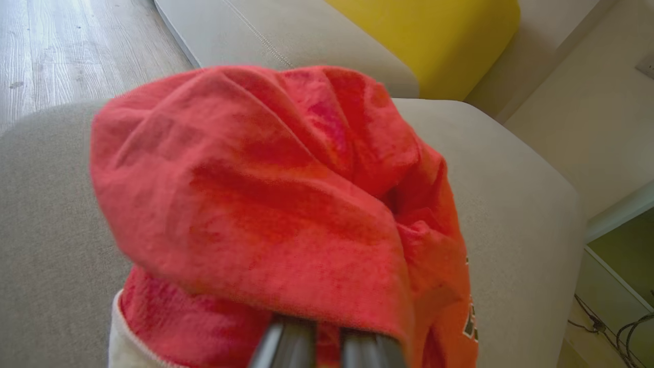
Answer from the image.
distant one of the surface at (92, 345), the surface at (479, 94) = The surface at (479, 94)
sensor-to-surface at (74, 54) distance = 33.1 inches
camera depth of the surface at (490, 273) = 10.2 inches
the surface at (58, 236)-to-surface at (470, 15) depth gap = 21.6 inches
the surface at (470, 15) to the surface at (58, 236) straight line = 38.5 inches
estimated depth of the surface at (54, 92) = 27.7 inches
